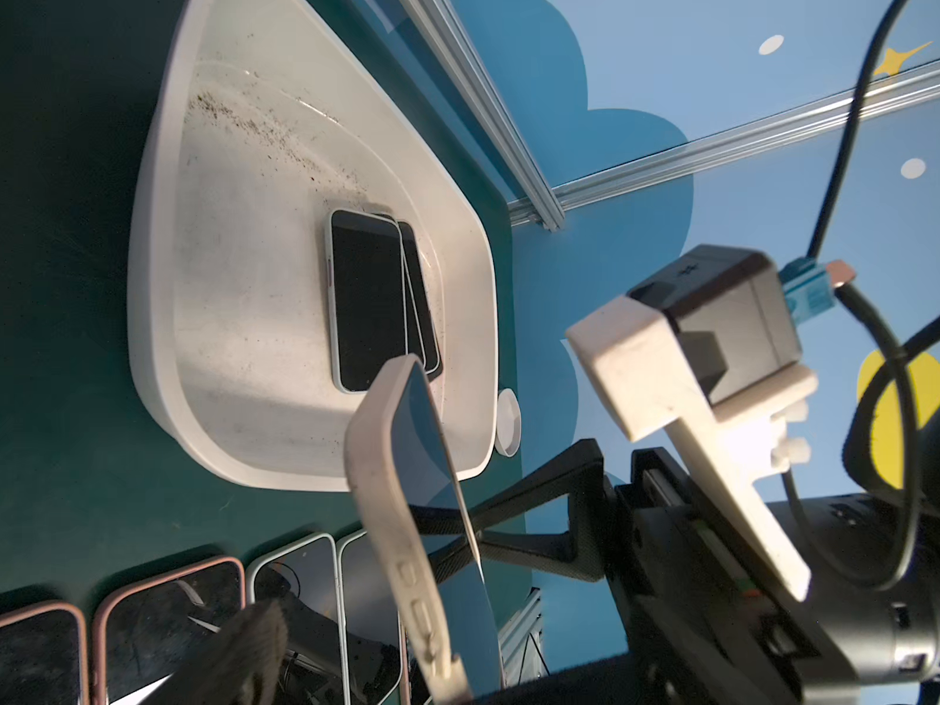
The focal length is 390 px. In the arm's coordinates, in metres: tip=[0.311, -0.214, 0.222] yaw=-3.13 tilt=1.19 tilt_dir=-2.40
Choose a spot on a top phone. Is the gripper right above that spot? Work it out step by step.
Top phone: at (361, 238)
Where the gripper would land: (84, 535)
Gap right in the image ≈ 0.157 m
Gap up in the image ≈ 0.219 m
Image right, in the arm's axes = (cos(yaw), sin(yaw)) = (cos(-3.13), sin(-3.13)) = (-1.000, -0.012)
Image up, in the arm's axes = (-sin(yaw), cos(yaw)) = (0.012, -1.000)
Move = gap right · image right + gap up · image up = 0.157 · (-1.000, -0.012) + 0.219 · (0.012, -1.000) = (-0.154, -0.221) m
New position = tip + move = (0.311, -0.214) + (-0.154, -0.221) = (0.157, -0.435) m
Length of the move = √((-0.154)² + (-0.221)²) = 0.269 m
Lined up (within 0.02 m)? 0.269 ≥ 0.02, so no
